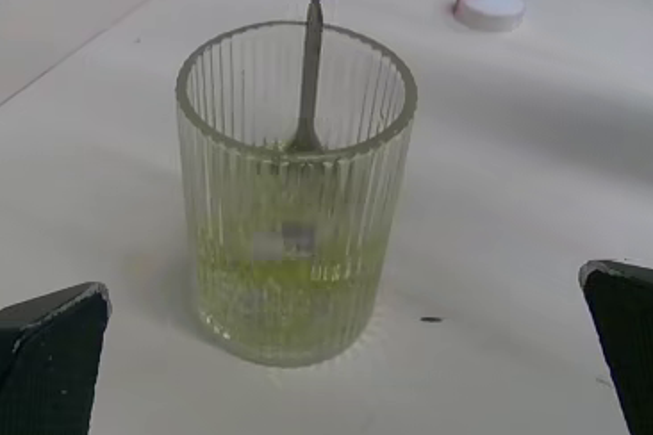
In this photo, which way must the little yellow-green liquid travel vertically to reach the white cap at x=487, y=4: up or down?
Up

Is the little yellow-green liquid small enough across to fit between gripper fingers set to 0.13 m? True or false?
True

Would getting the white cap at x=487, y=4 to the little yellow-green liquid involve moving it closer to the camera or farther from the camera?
Closer

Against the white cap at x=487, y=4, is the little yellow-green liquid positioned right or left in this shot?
Left

